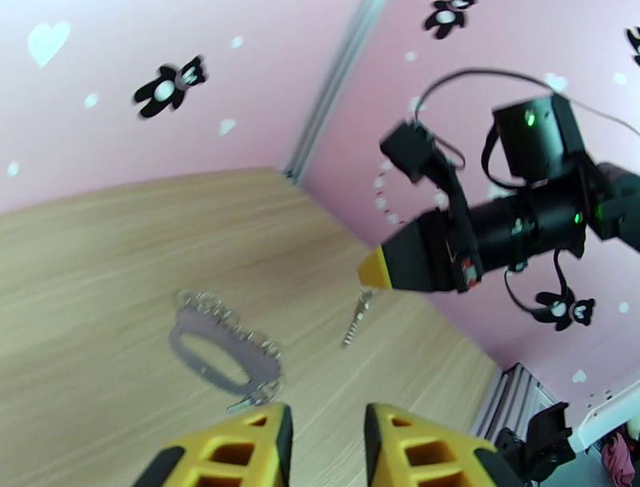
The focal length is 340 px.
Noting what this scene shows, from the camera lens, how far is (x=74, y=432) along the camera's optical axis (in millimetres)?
208

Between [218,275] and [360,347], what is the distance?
9.10 inches

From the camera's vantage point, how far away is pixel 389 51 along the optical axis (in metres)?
0.66

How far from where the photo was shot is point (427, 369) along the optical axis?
0.49 m

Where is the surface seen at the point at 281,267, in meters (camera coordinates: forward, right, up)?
(0.541, -0.075, -0.027)

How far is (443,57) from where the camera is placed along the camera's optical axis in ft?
1.93

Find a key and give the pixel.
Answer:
(356,319)

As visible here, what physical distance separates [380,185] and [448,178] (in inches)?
19.93

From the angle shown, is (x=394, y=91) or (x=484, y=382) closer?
(x=484, y=382)

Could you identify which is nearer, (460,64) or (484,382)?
(484,382)

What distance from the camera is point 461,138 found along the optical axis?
2.012ft

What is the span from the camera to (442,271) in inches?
9.75

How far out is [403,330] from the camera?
1.778ft

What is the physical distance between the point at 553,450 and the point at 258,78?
32.11 inches

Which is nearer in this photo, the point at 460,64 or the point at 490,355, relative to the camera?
the point at 460,64

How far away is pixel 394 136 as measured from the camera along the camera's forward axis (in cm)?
26.5

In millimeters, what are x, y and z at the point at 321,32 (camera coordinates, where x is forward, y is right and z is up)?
(636, -14, 491)

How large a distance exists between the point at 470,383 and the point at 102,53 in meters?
0.80
